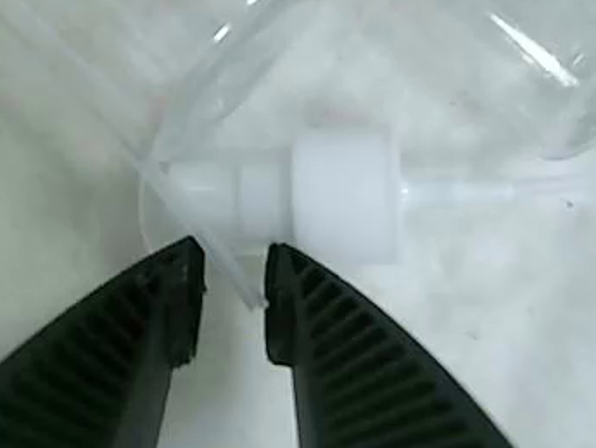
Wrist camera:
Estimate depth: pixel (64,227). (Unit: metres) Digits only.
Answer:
0.162
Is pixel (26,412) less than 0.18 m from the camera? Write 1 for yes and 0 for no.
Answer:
1
